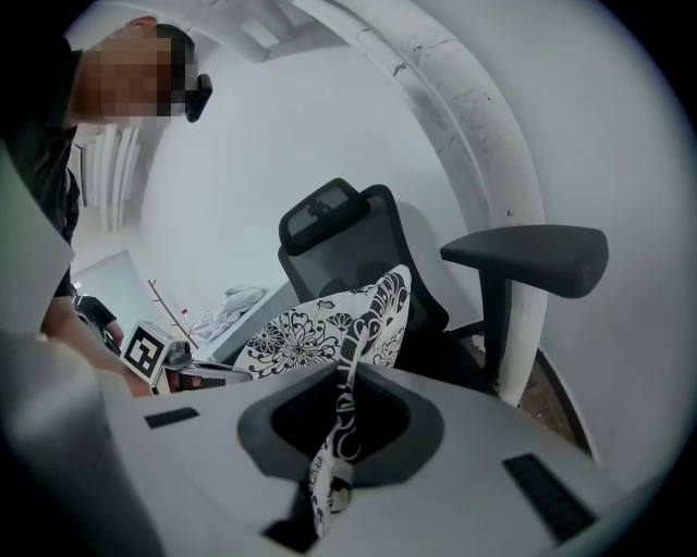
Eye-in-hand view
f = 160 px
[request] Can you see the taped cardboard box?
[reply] Nope
